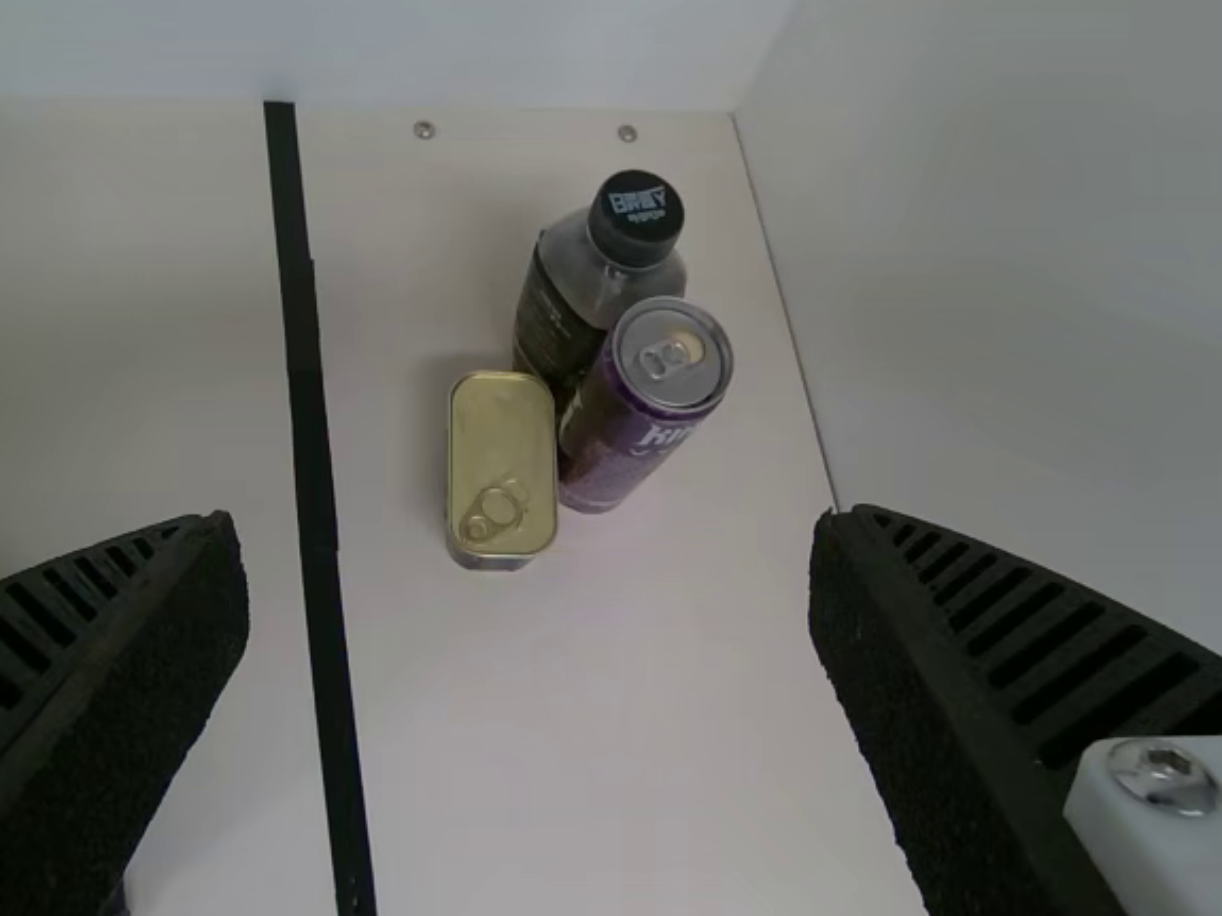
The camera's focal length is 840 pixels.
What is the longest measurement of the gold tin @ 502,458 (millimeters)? Approximately 103 millimeters
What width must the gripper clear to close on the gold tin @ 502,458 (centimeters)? Approximately 5.6 centimeters
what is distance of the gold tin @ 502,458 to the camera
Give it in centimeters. Approximately 43.3 centimeters
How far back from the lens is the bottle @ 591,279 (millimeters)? Approximately 381 millimeters
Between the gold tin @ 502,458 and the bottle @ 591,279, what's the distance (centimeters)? Approximately 10.6 centimeters
